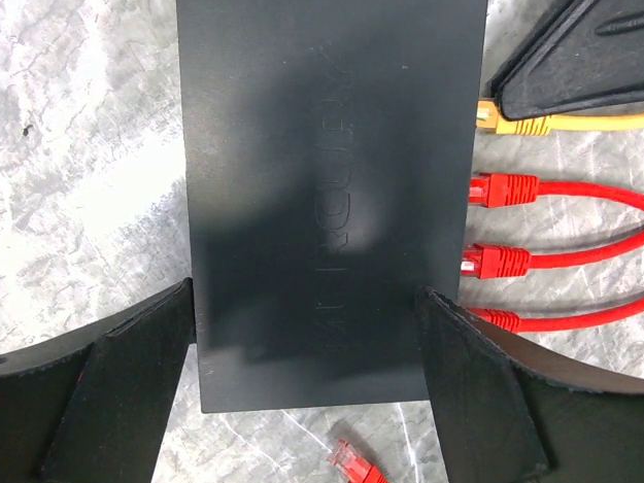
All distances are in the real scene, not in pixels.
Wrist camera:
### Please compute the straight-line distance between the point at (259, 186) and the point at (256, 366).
~6.7 centimeters

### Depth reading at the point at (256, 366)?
The point at (256, 366) sits about 15.1 centimeters away.

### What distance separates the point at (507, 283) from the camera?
18.5 centimeters.

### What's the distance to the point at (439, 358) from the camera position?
The depth is 11.8 centimeters.

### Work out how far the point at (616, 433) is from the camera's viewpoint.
5.1 centimeters.

